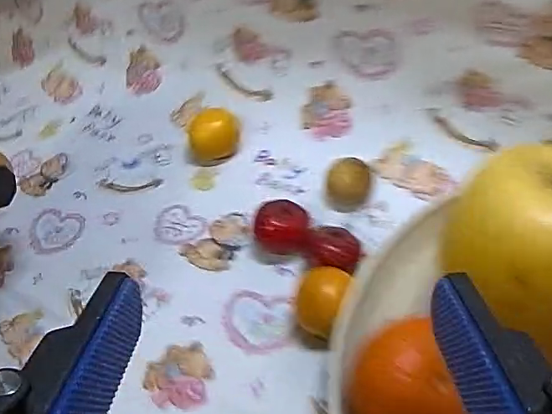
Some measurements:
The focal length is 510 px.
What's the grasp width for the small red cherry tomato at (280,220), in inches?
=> 1.0
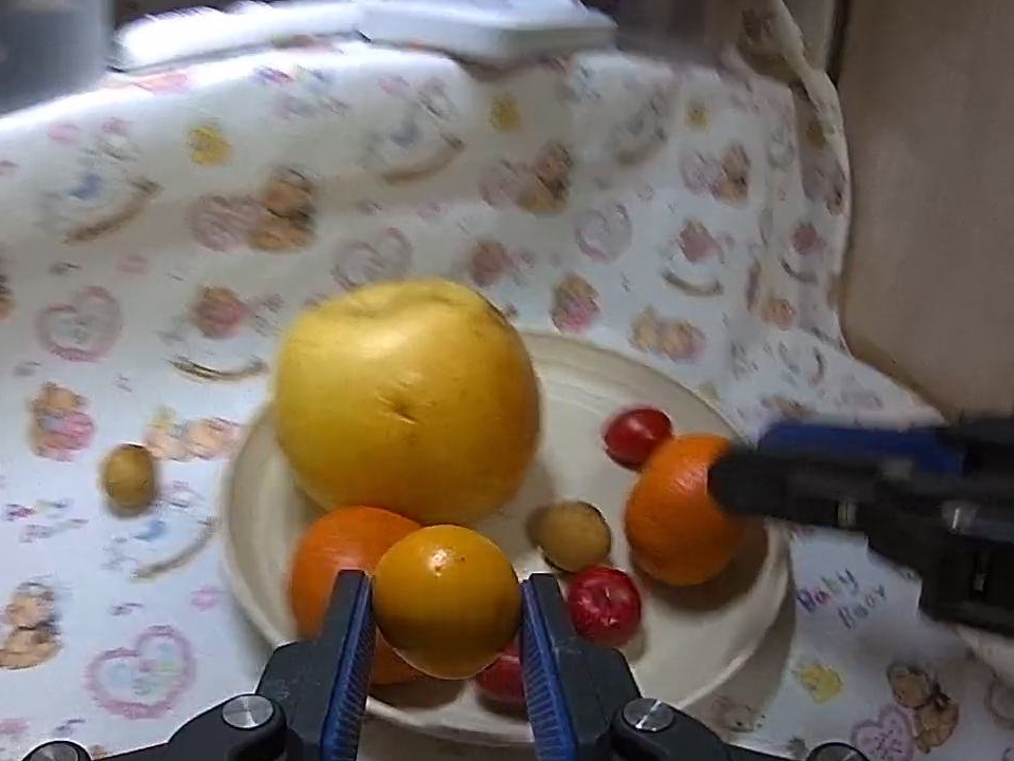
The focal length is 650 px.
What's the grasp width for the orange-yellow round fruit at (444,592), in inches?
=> 1.1
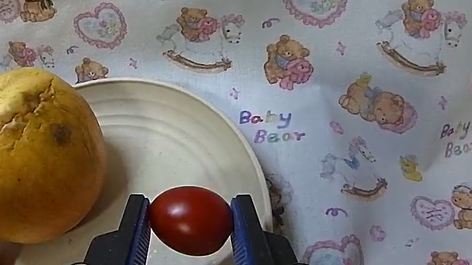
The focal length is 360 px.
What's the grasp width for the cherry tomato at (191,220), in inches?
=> 1.0
